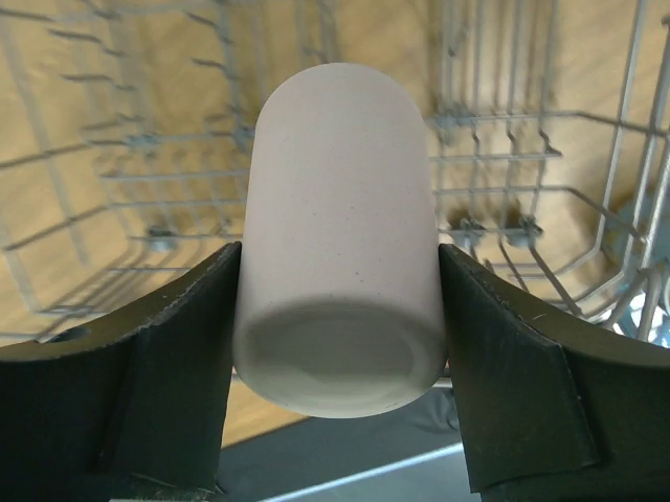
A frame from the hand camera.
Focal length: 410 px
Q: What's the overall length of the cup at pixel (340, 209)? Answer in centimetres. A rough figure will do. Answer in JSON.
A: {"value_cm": 12}
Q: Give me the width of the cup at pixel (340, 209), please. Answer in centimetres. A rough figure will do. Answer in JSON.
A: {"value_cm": 6}
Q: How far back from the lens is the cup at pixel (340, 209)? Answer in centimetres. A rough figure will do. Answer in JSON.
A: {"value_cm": 11}
